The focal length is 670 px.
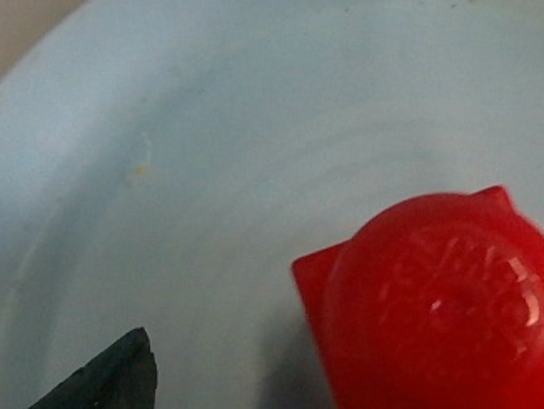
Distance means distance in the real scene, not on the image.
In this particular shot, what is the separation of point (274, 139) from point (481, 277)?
0.072 metres

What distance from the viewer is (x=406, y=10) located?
0.139m

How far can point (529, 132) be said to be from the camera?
5.07 inches

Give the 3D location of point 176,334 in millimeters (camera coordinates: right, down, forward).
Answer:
(-17, 24, 128)

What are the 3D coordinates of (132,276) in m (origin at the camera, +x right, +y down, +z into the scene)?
(-0.026, 0.014, 0.133)

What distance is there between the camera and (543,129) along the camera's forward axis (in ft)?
0.422

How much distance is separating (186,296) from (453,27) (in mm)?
77

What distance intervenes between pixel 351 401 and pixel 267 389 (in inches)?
1.77

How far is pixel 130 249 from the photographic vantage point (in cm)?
13.4

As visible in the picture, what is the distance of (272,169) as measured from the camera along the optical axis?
135mm

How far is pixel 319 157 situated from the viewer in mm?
134

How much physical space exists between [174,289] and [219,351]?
0.015 meters

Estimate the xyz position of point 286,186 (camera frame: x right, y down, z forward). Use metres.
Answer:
(0.003, -0.004, 0.133)

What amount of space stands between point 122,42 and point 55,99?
1.7 centimetres

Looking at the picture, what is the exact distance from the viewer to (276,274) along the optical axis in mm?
128

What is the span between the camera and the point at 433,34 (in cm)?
13.7

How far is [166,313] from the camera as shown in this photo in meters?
0.129

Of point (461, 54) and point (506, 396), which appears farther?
point (461, 54)

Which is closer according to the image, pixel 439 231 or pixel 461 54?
pixel 439 231
